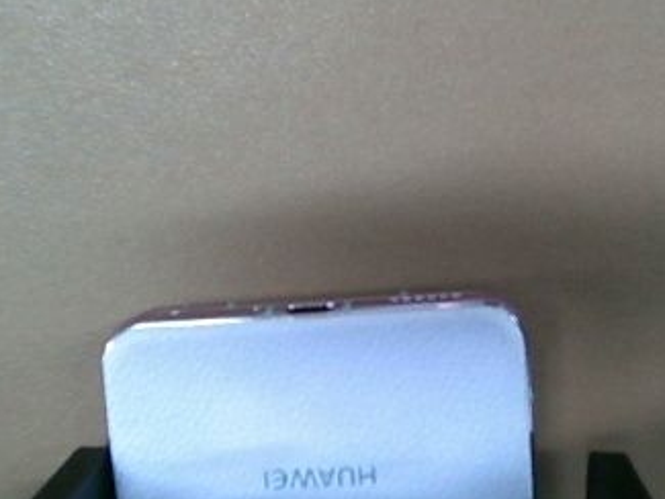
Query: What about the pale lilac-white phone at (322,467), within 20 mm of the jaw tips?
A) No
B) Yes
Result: A)
